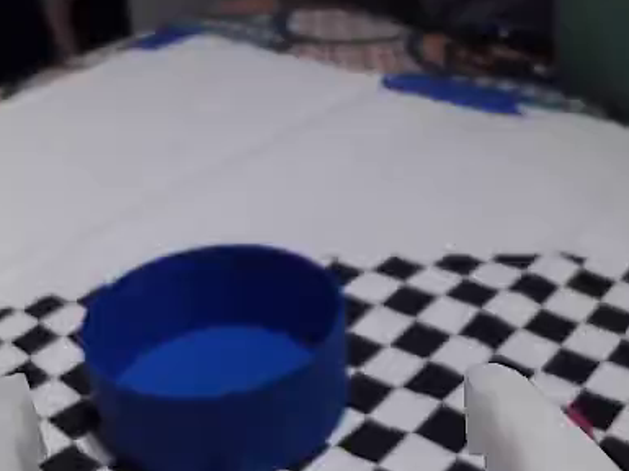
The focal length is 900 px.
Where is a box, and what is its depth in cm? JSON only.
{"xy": [216, 373], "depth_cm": 35.7}
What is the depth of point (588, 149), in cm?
53.9
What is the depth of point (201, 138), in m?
0.575
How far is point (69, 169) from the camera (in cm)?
54.2
